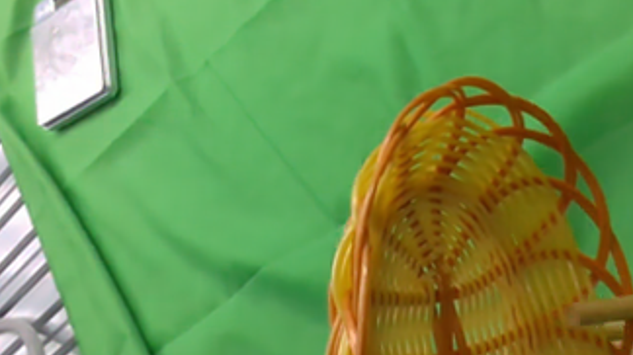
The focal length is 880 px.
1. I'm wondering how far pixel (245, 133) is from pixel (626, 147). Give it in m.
about 0.293 metres
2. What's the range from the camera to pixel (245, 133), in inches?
about 25.7 inches
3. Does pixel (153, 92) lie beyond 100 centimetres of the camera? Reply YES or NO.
NO
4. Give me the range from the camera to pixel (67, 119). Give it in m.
about 0.800 metres
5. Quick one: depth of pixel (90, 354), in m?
about 0.744 metres
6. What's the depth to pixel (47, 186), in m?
about 0.809 metres
